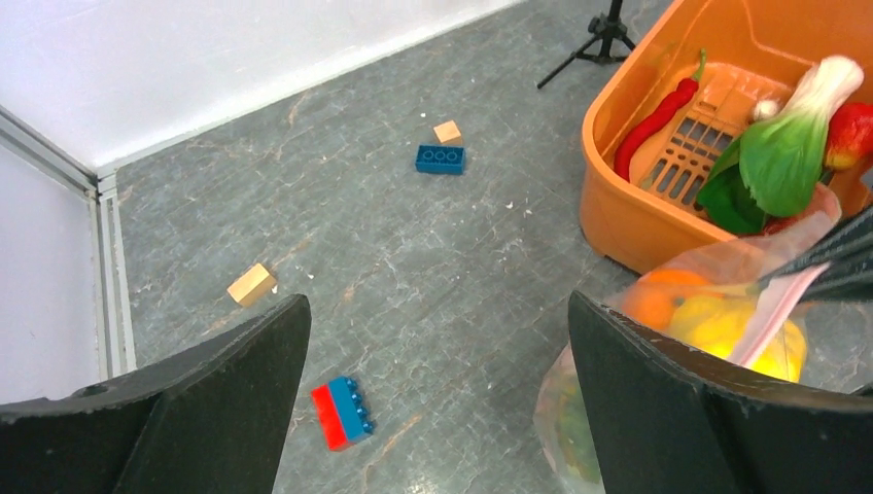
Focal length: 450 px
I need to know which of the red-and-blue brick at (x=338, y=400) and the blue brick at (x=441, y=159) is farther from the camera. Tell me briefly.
My answer is the blue brick.

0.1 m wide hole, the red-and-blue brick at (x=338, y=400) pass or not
yes

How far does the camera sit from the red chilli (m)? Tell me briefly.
0.57 m, roughly.

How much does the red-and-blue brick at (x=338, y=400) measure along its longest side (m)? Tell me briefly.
I'd guess 0.06 m.

